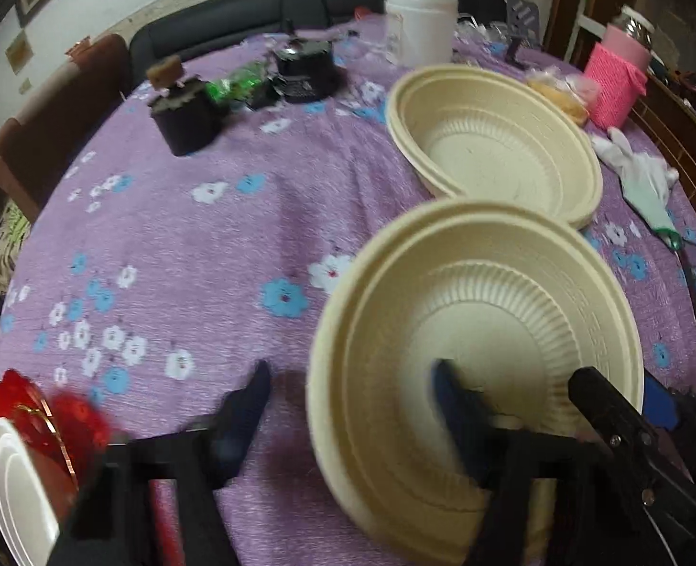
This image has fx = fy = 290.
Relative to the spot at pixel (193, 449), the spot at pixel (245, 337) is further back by 8 cm.
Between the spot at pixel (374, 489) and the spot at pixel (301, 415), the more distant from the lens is the spot at pixel (301, 415).
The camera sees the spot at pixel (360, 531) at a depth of 10 cm.
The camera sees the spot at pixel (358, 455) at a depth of 9 cm.
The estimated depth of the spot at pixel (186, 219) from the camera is 18 cm.
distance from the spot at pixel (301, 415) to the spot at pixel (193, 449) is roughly 6 cm
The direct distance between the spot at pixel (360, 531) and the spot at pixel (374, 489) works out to 5 cm.
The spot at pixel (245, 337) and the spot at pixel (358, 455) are 9 cm apart.
